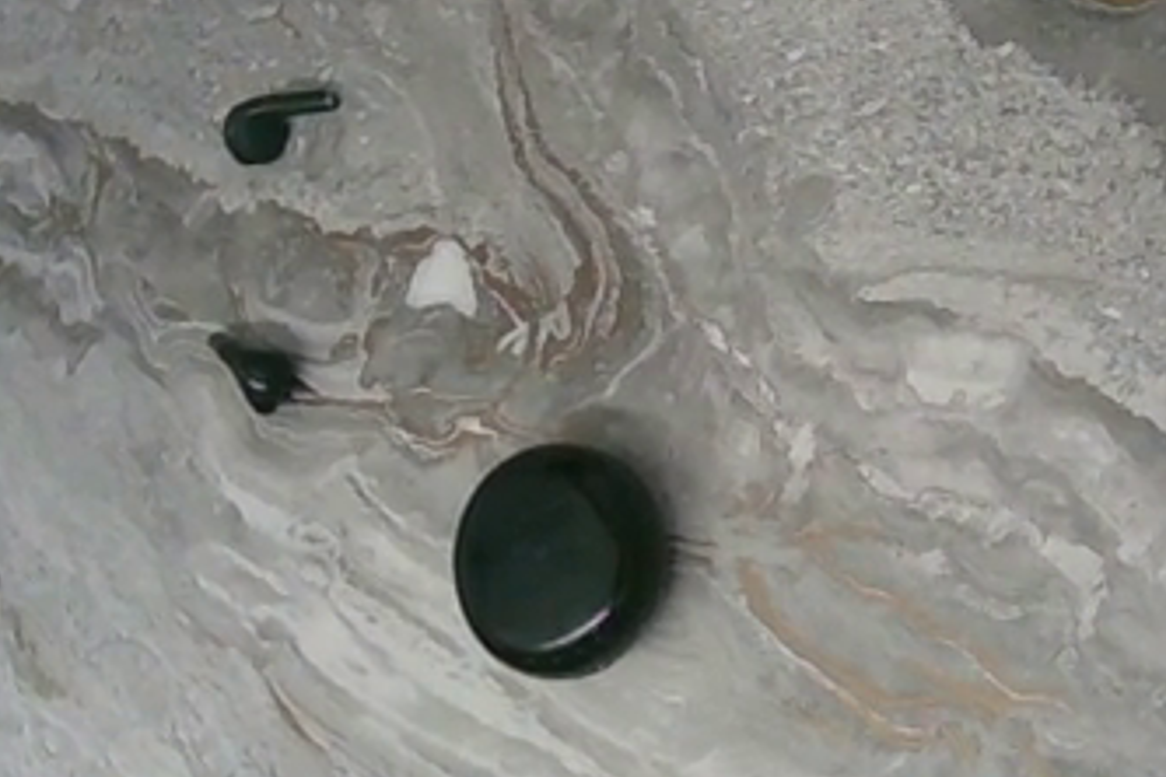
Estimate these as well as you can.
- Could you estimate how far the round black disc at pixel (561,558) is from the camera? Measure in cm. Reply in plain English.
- Roughly 27.8 cm from the viewpoint.
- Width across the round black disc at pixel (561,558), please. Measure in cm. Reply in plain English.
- Best guess: 4.7 cm.
